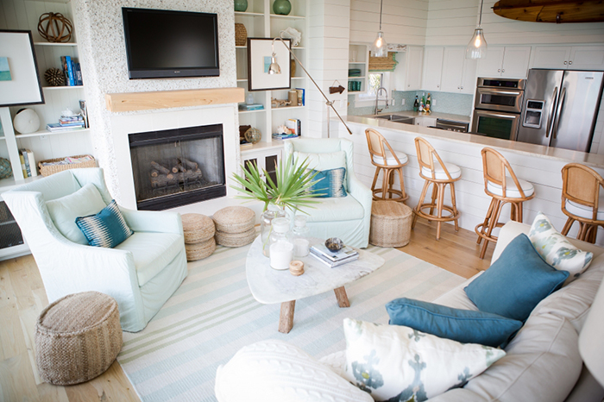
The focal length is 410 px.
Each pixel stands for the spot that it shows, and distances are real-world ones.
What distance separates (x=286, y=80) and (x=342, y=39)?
932mm

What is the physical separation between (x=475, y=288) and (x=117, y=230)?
7.49 ft

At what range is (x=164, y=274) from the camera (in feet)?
9.25

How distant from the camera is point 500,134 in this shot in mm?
5688

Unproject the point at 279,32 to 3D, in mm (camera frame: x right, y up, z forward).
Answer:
(-279, 2143, 5148)

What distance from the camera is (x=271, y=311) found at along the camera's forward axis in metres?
2.80

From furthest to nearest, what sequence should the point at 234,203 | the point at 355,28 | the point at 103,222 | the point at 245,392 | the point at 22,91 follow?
the point at 355,28 > the point at 234,203 > the point at 22,91 > the point at 103,222 > the point at 245,392

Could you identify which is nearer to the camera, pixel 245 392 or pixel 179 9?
pixel 245 392

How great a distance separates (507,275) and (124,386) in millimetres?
2034

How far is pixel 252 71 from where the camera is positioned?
15.6 ft

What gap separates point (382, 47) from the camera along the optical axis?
14.3 ft

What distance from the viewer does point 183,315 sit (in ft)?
9.05

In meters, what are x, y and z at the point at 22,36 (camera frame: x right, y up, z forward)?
(-2.28, 1.34, 3.30)

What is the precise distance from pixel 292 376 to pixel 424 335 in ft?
1.48

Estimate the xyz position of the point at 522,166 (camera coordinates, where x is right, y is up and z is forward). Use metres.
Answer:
(1.95, 0.31, 3.59)

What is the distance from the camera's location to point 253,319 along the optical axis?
2715 mm

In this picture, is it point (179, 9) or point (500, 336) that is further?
point (179, 9)

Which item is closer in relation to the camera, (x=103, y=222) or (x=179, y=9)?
(x=103, y=222)

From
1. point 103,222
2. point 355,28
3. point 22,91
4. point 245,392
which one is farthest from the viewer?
point 355,28

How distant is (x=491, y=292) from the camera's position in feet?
6.48

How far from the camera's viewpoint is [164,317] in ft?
8.95

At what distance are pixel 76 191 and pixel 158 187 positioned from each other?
4.45 ft

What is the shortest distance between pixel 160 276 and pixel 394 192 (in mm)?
2764
